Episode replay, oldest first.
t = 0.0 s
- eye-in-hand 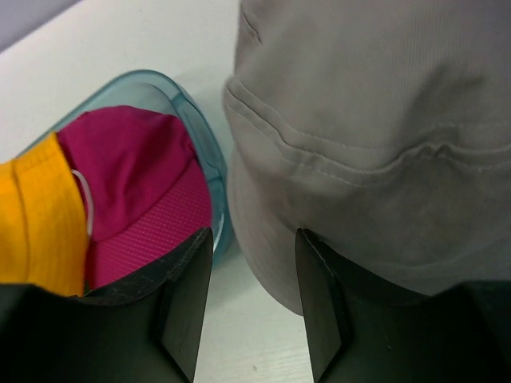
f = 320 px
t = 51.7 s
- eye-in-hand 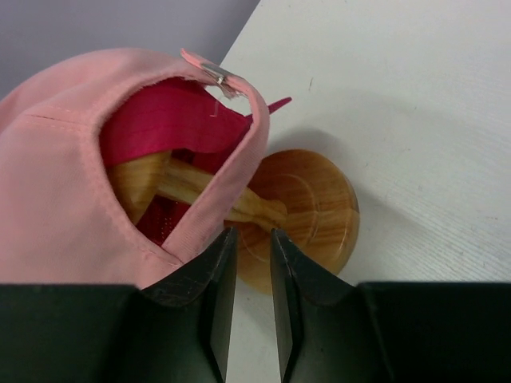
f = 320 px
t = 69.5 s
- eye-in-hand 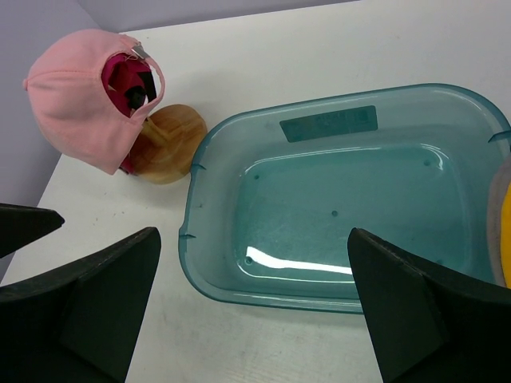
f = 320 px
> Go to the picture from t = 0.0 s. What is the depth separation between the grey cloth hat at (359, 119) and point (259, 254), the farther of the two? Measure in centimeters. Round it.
9 cm.
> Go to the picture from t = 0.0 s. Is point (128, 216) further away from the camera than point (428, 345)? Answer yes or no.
Yes.
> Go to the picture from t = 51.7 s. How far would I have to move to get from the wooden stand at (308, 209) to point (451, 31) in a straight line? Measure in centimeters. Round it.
21 cm.
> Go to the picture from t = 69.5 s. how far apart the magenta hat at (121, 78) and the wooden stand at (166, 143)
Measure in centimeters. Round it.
16 cm.
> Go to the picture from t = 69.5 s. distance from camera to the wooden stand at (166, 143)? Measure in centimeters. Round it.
55 cm.
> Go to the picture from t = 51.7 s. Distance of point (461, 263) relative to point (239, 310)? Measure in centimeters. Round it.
22 cm.
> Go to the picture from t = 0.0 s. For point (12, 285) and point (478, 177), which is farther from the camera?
Point (478, 177).
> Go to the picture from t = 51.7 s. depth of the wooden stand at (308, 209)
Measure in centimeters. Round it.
30 cm.
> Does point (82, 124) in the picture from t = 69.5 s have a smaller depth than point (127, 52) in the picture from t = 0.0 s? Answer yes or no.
Yes.
